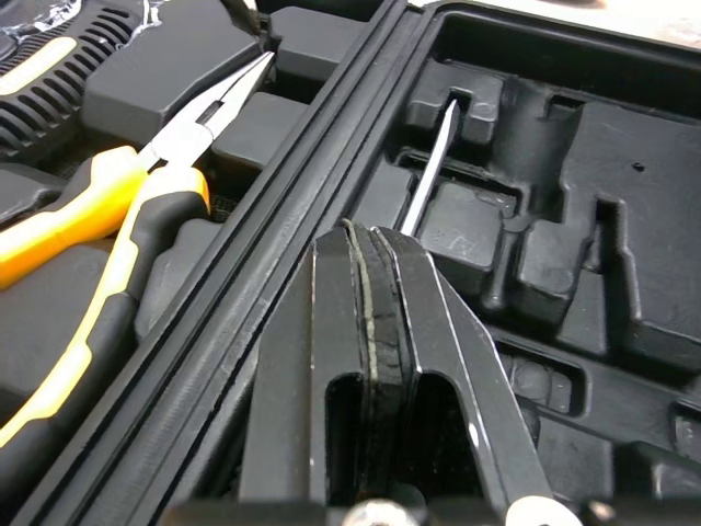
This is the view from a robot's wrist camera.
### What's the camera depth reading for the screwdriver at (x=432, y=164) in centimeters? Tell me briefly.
Somewhere near 12.8 centimeters.

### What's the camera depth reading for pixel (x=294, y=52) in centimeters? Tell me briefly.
Somewhere near 14.9 centimeters.

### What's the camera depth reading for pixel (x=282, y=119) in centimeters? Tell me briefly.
Somewhere near 13.1 centimeters.

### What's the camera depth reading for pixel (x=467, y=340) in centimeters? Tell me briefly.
Somewhere near 6.1 centimeters.

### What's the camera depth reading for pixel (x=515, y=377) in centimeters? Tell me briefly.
Somewhere near 10.5 centimeters.

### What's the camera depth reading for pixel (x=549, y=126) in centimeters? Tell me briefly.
Somewhere near 14.5 centimeters.

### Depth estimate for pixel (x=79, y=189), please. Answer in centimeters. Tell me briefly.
Estimated at 11.5 centimeters.

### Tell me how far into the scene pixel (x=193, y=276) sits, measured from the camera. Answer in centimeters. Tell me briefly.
Looks like 9.7 centimeters.

